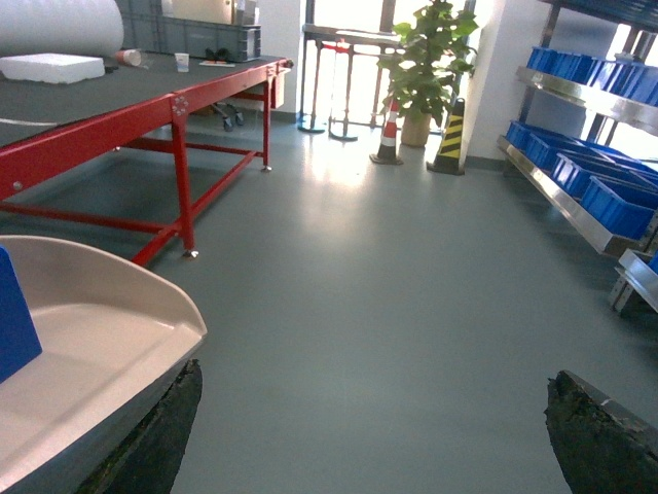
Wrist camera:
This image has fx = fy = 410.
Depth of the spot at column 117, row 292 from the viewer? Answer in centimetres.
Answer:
30.5cm
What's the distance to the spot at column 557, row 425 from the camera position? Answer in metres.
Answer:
0.095m
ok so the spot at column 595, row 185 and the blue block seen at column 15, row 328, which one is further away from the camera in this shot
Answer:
the spot at column 595, row 185
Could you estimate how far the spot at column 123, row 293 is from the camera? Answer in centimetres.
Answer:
30.4cm
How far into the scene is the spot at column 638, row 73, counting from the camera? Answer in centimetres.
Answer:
192.5cm
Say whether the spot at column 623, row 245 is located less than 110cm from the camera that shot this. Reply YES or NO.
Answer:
NO
